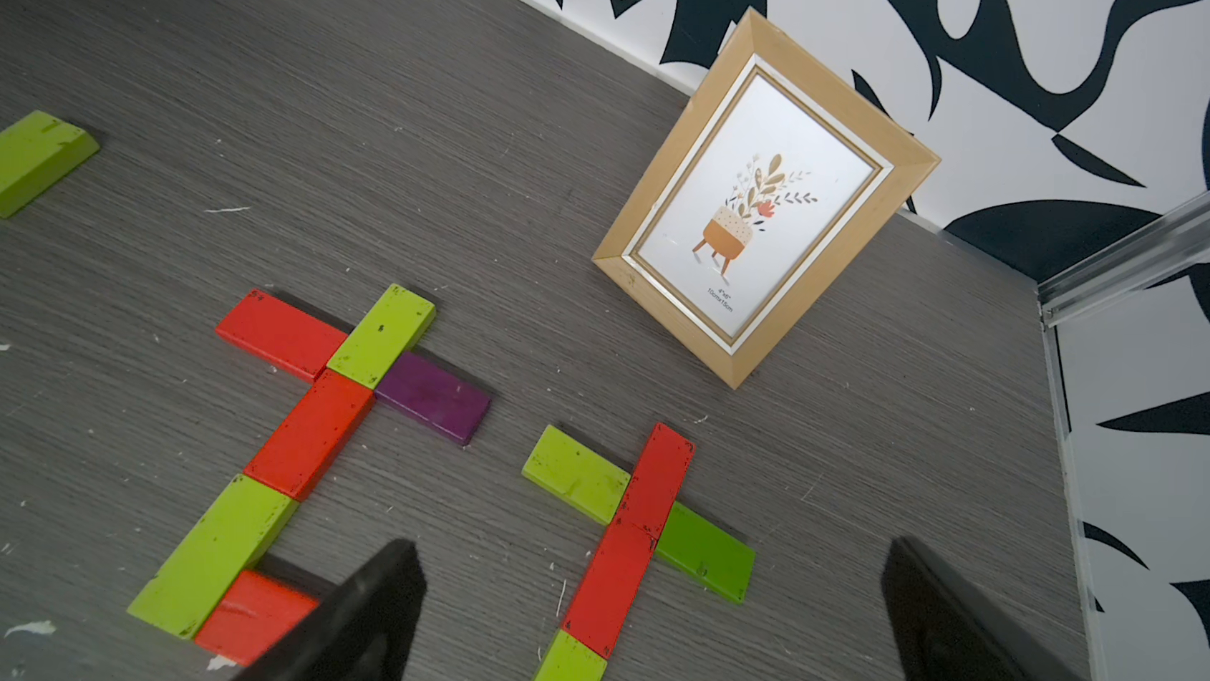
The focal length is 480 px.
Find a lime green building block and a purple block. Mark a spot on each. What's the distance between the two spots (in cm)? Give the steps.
Lime green building block: at (394, 326), depth: about 29.5 cm
Purple block: at (417, 388), depth: about 28.3 cm
Difference in the image plane: about 3.9 cm
Depth difference = 29.5 - 28.3 = 1.2 cm
Distance = sqrt(difference in the image plane^2 + depth difference^2) = sqrt(3.9^2 + 1.2^2) = 4.1 cm
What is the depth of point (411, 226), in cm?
35.0
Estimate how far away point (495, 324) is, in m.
0.332
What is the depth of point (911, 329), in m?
0.451
